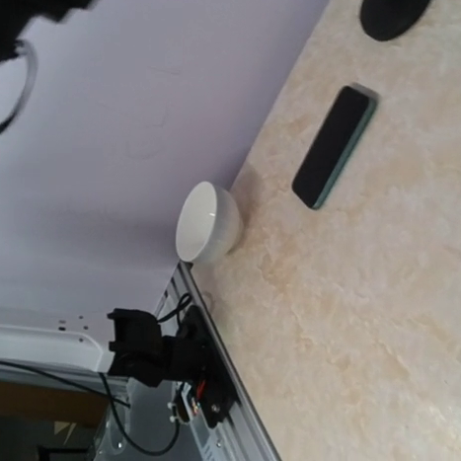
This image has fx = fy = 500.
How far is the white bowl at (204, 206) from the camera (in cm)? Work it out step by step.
Physical size ≈ 10.5 cm
Edge pixels: (198, 262), (222, 189)
Apparent size = √((222 - 198)² + (262 - 189)²) = 77 px
Depth = focal length × physical size / apparent size = 500 × 10.5 / 77 = 68.2 cm
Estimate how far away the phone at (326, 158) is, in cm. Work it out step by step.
Physical size ≈ 15.4 cm
Edge pixels: (304, 202), (363, 88)
Apparent size = √((363 - 304)² + (202 - 88)²) = 128 px
Depth = focal length × physical size / apparent size = 500 × 15.4 / 128 = 60.2 cm
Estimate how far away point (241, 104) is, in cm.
77.4
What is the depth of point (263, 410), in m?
0.575
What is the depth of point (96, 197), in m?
0.749
